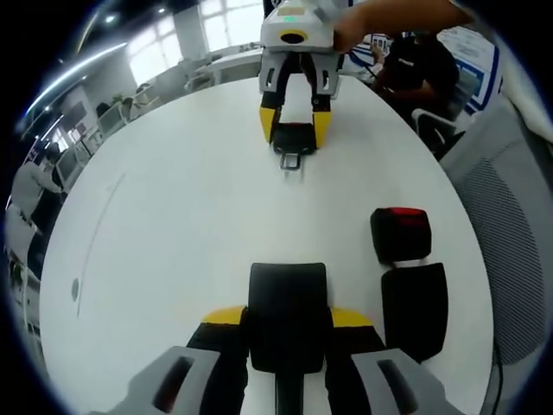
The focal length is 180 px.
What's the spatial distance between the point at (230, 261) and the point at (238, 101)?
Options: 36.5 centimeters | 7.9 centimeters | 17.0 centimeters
36.5 centimeters
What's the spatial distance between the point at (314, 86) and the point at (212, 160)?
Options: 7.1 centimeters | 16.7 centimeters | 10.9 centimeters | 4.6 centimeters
16.7 centimeters
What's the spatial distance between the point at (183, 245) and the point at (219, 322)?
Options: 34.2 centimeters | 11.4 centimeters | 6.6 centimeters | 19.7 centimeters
11.4 centimeters
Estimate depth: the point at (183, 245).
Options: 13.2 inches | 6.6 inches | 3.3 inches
6.6 inches
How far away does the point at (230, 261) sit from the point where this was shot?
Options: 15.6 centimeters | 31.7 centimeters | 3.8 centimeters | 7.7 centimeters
15.6 centimeters
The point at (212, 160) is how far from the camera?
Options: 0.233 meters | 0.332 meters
0.233 meters
